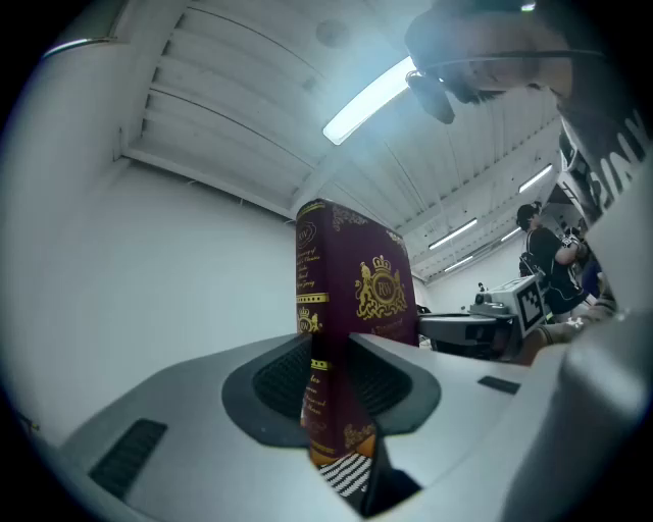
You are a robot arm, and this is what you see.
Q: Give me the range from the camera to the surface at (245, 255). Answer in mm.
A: approx. 1238mm
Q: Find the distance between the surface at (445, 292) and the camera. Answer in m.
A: approx. 4.636m
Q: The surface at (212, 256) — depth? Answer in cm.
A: approx. 103.0cm
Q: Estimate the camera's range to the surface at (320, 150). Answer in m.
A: approx. 1.261m
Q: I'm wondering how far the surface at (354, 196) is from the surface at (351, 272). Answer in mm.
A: approx. 1891mm
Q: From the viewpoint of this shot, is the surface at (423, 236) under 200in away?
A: yes
